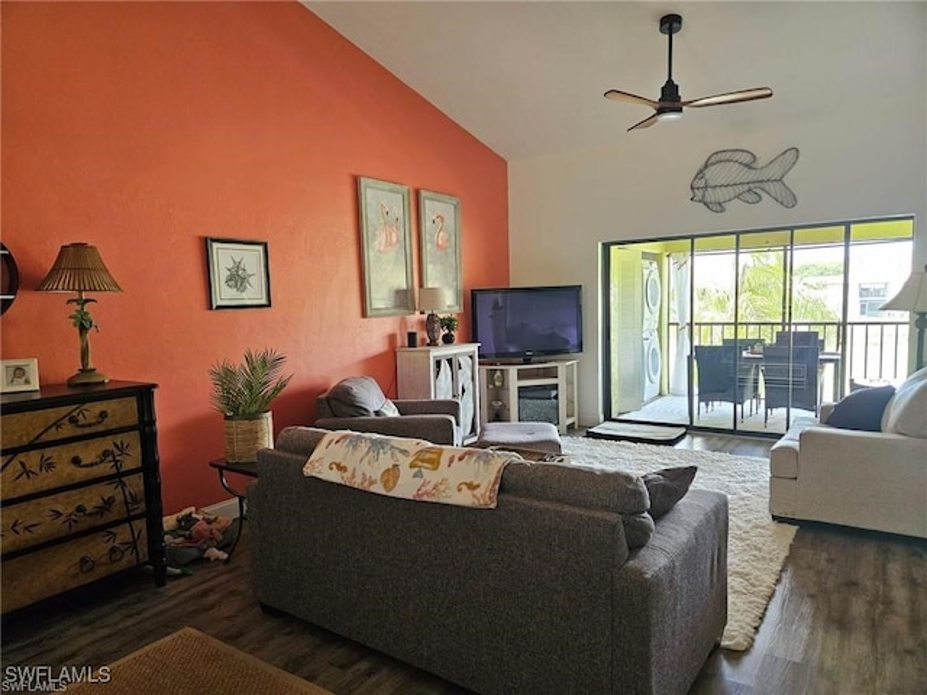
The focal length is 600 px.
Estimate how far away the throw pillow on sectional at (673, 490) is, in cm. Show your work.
Endpoints: (657, 470), (657, 521)
Real span ≈ 16.8 cm
Span in pixels = 521 − 470 = 51 px
Depth = focal length × real span / span in pixels = 600 × 16.8 / 51 = 197.6 cm
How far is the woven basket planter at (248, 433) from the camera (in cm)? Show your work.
Endpoints: (248, 417), (248, 462)
Real span ≈ 24.1 cm
Span in pixels = 462 − 417 = 45 px
Depth = focal length × real span / span in pixels = 600 × 24.1 / 45 = 321.3 cm
